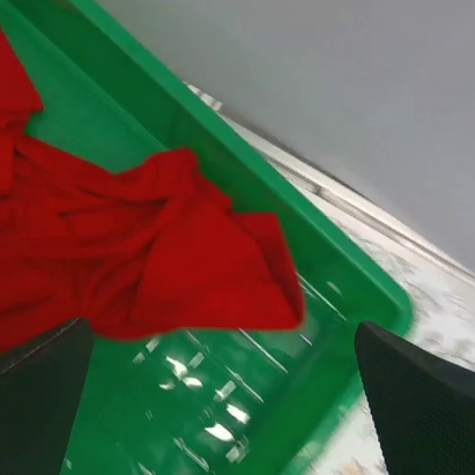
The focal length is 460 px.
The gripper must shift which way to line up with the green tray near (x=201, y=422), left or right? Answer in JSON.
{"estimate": "left"}
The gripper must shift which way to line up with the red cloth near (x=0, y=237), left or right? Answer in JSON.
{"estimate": "left"}
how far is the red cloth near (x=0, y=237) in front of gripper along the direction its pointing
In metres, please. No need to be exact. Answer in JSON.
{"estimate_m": 0.10}
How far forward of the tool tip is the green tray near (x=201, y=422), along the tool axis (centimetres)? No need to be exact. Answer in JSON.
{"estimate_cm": 3}
